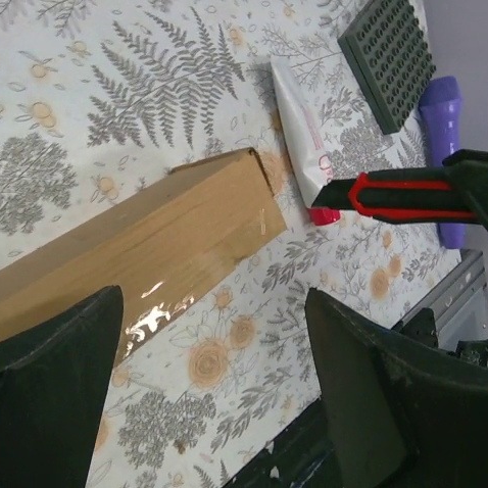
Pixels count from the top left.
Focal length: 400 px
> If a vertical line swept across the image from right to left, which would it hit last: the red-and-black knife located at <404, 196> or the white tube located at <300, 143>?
the white tube
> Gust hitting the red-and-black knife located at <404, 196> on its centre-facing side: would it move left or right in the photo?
right
